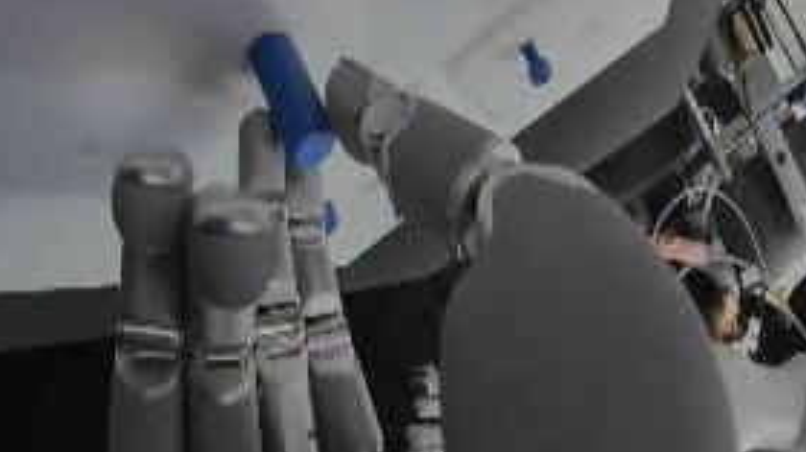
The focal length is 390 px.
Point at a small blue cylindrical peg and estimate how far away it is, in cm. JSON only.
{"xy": [286, 99], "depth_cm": 11.5}
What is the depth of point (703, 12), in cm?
28.3
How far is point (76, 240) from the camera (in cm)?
16.1
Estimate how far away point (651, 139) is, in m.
1.280
